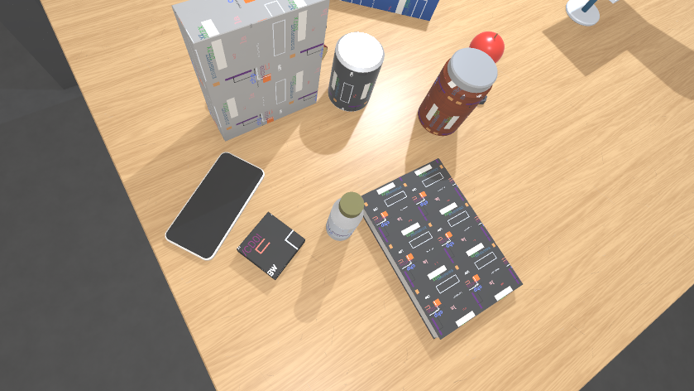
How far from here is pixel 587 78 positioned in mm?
731

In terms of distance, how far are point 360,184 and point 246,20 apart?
0.285 meters

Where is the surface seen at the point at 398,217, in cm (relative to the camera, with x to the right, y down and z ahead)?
(7.5, 3.3, 53.7)

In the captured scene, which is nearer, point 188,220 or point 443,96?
point 188,220

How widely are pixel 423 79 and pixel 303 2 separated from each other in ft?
1.050

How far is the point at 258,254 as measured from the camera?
19.29 inches

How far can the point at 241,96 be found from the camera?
1.593 ft

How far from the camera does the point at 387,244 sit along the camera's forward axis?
1.706 ft

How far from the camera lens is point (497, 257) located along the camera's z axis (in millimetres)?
540

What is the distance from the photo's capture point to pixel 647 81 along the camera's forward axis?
2.472 feet

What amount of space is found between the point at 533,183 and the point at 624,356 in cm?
116.2

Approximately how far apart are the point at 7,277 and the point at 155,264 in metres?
0.437

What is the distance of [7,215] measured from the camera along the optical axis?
3.831ft

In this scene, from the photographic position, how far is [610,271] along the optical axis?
59.0 cm

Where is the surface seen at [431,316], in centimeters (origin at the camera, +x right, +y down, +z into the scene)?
(11.4, 16.5, 49.5)

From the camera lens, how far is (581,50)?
755mm

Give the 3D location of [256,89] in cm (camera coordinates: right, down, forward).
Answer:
(-12.5, -14.5, 49.1)

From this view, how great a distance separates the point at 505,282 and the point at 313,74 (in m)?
0.415

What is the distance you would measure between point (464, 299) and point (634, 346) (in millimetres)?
1295
